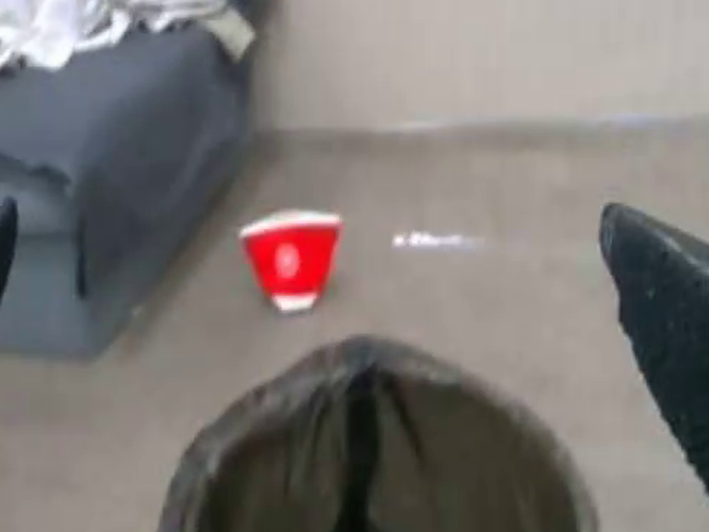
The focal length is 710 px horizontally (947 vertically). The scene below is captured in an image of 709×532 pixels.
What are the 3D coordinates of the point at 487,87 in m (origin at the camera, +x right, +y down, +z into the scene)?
(0.274, -0.284, 1.556)

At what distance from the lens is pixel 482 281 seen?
113.1 centimetres

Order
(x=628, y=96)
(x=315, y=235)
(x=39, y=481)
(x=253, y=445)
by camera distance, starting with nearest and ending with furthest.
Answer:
(x=253, y=445), (x=39, y=481), (x=315, y=235), (x=628, y=96)

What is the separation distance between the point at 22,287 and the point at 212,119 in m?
0.426

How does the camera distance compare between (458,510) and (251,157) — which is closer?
(458,510)

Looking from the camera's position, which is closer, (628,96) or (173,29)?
(173,29)

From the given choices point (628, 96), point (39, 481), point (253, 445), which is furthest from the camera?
point (628, 96)

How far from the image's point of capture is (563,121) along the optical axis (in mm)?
1559

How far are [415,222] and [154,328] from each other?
1.565ft

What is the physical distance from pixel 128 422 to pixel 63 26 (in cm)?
58.6

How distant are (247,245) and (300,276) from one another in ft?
0.293

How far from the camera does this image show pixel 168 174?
111.8cm

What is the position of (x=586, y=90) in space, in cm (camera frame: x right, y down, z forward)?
(46.3, -27.0, 153.6)

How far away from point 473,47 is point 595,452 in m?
0.841

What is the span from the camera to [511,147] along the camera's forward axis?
149.2 centimetres

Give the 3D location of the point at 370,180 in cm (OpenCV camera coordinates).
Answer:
(2.8, -12.8, 142.6)

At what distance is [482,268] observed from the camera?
1152 millimetres

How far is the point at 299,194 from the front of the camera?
1392mm

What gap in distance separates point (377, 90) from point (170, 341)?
2.388 ft

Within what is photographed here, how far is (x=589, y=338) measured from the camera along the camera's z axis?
39.83 inches

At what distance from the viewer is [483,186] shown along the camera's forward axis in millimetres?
1368

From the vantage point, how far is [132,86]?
105.3 cm
